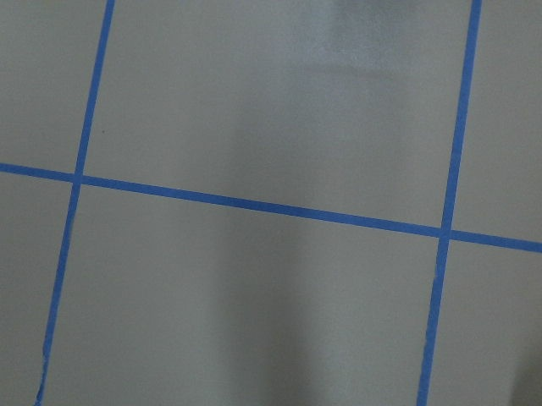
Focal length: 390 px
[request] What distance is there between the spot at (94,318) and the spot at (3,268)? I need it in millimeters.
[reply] That's roughly 123 mm.
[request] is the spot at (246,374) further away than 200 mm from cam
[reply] yes
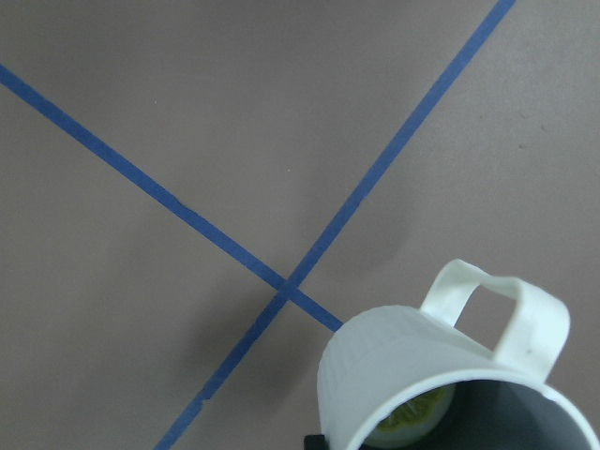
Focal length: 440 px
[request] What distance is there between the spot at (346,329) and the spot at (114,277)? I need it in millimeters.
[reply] That's roughly 181 mm.
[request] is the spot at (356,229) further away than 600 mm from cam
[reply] no
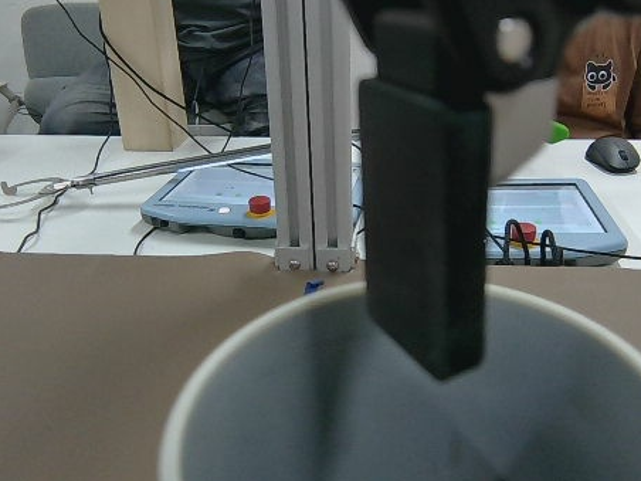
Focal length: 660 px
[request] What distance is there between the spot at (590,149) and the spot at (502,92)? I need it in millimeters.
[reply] That's roughly 1088 mm.
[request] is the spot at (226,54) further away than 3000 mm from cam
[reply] no
